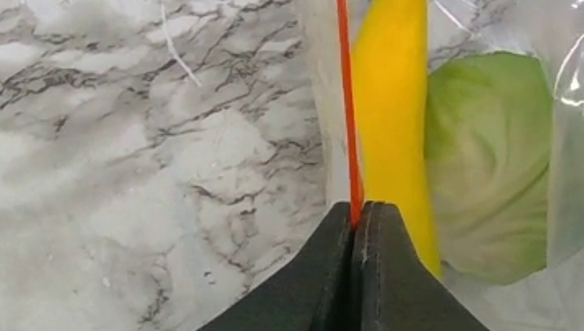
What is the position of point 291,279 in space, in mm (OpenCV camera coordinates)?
(0, 16, 101)

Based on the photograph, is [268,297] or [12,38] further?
[12,38]

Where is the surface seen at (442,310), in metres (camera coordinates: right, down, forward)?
(0.019, 0.018, 0.087)

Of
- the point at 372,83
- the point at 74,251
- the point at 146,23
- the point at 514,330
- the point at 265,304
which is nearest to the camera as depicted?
the point at 265,304

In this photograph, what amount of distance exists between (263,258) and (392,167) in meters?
0.08

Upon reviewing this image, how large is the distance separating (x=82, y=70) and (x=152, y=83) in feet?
0.09

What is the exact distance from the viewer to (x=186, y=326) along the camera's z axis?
0.993ft

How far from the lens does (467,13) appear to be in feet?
1.21

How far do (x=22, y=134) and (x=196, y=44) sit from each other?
0.266ft

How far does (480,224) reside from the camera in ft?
0.89

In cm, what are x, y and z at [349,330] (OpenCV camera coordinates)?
(0.7, 1.9, 8.2)

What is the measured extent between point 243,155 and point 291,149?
0.072ft

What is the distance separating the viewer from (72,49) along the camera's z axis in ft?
1.02

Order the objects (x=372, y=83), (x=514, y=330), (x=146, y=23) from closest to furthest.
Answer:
(x=372, y=83), (x=146, y=23), (x=514, y=330)

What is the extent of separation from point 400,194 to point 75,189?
0.13 m

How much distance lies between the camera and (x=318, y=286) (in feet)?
0.32

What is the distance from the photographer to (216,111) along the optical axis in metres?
0.32

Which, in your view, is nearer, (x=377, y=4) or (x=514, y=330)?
(x=377, y=4)

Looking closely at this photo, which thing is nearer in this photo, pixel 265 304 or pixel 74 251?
pixel 265 304

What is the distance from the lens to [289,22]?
33.9 centimetres

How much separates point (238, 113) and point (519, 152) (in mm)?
128

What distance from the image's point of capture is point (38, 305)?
0.953 feet

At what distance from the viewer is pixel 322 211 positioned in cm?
32.7
